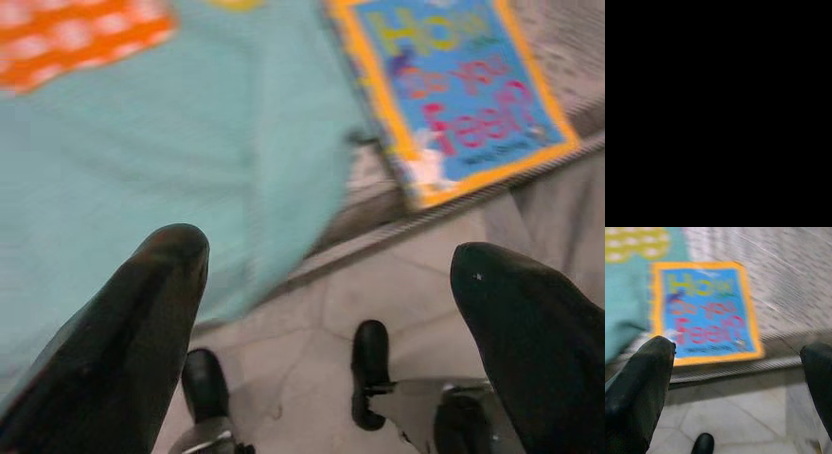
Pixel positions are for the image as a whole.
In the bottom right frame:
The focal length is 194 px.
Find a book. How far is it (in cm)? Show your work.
Position in the image: (706, 312)
Opposite edges: (653, 315), (753, 307)
Size in pixels = sqrt((753 - 653)^2 + (315 - 307)^2) = 100 px
Physical size ≈ 15.2 cm
Distance = focal length * physical size / size in pixels = 194 * 15.2 / 100 = 29.5 cm
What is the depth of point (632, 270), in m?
0.31
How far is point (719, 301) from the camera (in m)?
0.30
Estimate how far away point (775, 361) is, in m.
0.35
